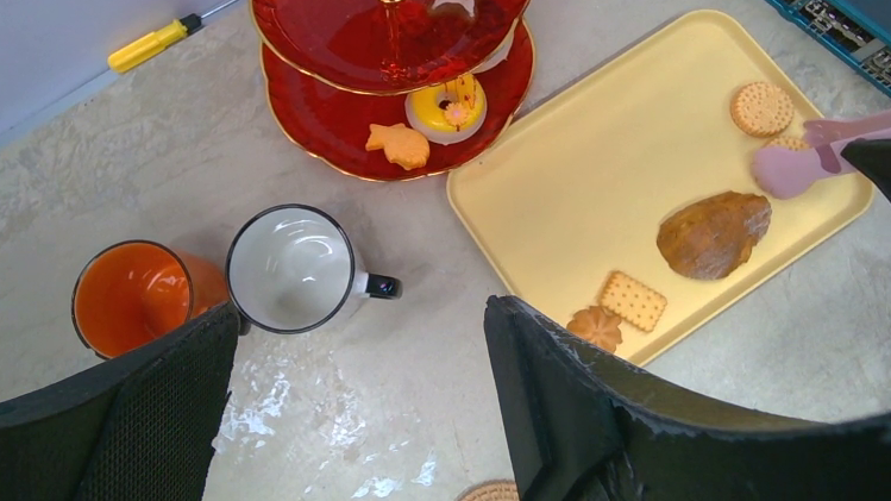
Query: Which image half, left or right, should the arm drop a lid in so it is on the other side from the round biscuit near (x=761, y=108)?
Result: Left
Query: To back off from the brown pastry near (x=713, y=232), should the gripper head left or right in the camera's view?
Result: Left
